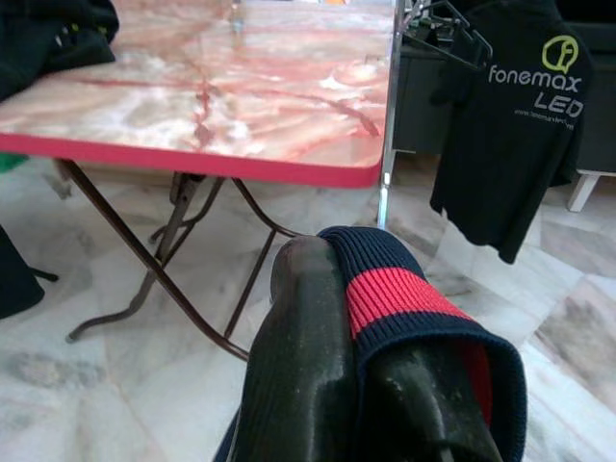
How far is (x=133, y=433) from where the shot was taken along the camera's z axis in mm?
818

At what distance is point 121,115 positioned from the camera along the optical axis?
339 mm

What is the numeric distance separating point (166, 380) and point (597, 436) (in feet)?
3.119

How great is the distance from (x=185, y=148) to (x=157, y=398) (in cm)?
77.8

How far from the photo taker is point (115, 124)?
322 millimetres

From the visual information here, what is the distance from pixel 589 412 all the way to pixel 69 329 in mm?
1264

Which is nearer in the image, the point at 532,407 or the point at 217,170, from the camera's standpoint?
the point at 217,170

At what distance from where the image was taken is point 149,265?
0.718m

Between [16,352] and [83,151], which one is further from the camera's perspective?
[16,352]

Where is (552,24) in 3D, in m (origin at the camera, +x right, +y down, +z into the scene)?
(0.466, -0.398, 0.756)

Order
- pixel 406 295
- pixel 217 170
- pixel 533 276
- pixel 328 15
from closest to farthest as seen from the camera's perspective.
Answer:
1. pixel 406 295
2. pixel 217 170
3. pixel 328 15
4. pixel 533 276

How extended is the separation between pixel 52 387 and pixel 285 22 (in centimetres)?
93.5

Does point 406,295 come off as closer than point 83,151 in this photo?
Yes

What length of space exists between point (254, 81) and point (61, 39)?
0.753 ft

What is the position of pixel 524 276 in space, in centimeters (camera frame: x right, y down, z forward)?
(64.5, 14.3, 118.9)

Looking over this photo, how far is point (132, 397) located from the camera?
876 mm

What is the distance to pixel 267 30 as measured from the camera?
2.090ft

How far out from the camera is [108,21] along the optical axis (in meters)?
0.514

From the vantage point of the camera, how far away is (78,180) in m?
0.565

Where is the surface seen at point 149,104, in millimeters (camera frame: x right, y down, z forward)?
(-150, -116, 359)

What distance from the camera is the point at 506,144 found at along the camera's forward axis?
880 millimetres

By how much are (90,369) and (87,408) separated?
101mm

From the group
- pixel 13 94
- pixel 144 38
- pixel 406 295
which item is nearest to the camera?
pixel 406 295
